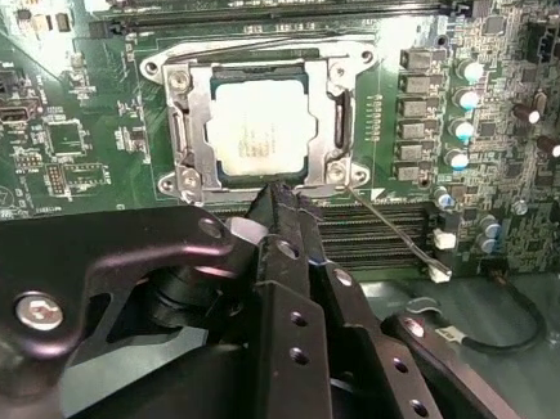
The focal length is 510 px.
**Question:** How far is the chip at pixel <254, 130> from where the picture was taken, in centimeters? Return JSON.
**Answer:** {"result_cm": 23.2}

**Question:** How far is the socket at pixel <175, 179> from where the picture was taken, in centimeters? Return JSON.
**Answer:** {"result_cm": 24.8}

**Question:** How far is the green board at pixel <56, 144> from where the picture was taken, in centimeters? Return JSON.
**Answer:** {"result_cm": 23.8}

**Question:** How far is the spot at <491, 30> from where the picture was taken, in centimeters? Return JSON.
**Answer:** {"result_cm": 22.6}

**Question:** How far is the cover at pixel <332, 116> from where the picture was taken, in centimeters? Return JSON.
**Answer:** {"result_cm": 23.2}

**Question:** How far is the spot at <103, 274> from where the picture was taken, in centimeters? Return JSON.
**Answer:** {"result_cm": 8.3}

